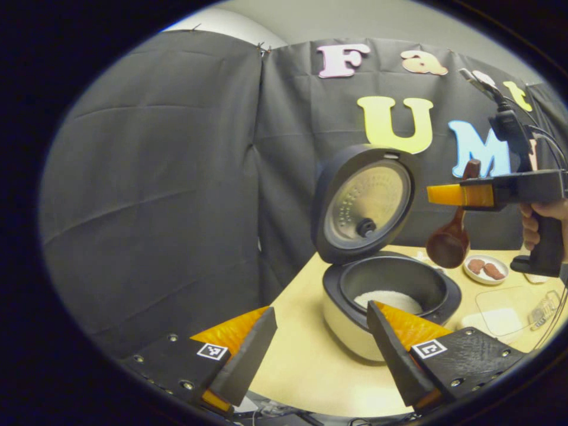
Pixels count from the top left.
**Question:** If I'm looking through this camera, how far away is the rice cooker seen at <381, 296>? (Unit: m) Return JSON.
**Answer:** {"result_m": 0.374}

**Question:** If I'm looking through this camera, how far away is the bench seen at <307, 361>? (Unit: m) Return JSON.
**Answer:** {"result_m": 0.276}

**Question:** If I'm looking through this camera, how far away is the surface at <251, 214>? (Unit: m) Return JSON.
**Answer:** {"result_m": 0.939}

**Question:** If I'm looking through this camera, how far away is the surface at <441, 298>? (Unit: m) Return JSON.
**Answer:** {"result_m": 0.211}

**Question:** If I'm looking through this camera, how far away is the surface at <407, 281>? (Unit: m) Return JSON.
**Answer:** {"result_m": 0.344}

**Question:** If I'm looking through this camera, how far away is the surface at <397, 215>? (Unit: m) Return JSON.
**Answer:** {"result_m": 0.374}

